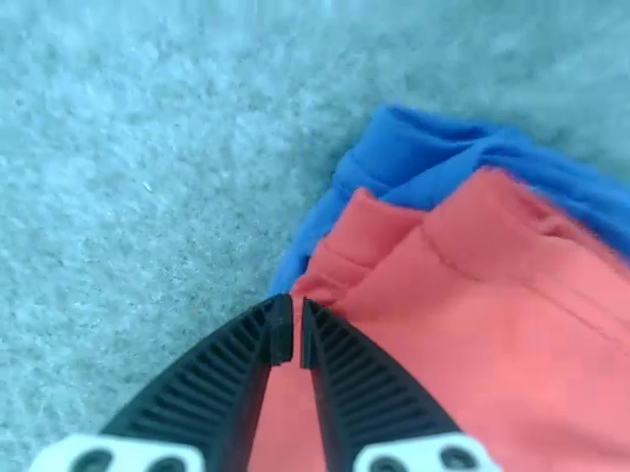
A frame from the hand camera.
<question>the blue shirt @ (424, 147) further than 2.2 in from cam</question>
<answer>Yes.</answer>
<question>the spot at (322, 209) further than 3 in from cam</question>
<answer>Yes.</answer>
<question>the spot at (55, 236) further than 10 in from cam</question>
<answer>No.</answer>
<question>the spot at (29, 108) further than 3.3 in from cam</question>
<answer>Yes.</answer>
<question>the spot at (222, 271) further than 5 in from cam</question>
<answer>Yes.</answer>
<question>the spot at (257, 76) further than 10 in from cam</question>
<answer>No.</answer>
